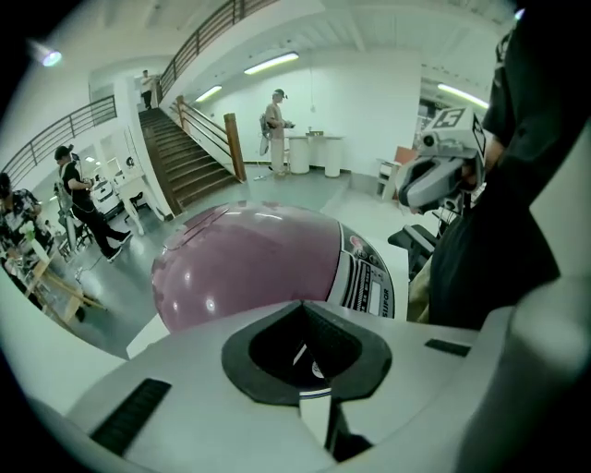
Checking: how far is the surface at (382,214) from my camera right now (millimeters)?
Approximately 1945 millimeters
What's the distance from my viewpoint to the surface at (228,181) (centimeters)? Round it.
Approximately 241 centimeters
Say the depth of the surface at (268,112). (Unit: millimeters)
Approximately 1894 millimeters
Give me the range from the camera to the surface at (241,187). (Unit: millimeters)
Approximately 2278 millimeters
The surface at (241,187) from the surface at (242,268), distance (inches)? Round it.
Approximately 99 inches
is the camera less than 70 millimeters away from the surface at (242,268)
No
